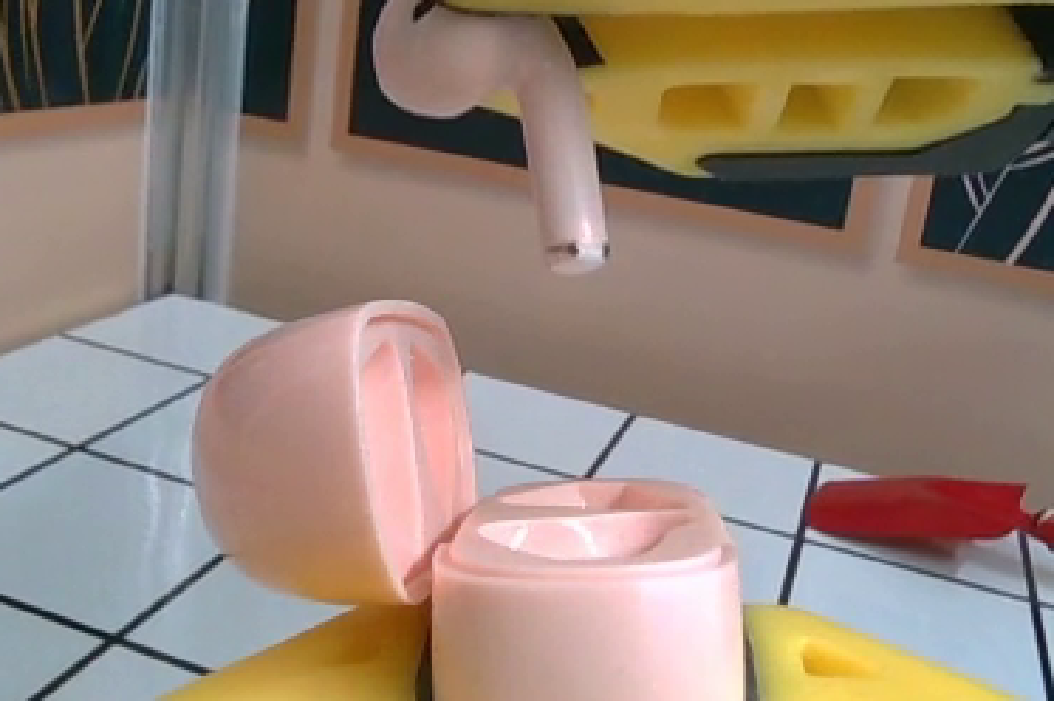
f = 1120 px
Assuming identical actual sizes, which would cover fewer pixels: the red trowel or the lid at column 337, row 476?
The red trowel.
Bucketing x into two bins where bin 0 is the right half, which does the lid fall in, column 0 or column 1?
Column 1.
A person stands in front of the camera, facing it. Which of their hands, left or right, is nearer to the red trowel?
Left.
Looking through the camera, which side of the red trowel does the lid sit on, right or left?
Left.
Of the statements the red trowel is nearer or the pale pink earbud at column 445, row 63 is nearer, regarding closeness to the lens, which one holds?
The pale pink earbud is nearer.
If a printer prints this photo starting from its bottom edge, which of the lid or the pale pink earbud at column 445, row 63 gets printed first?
The lid.
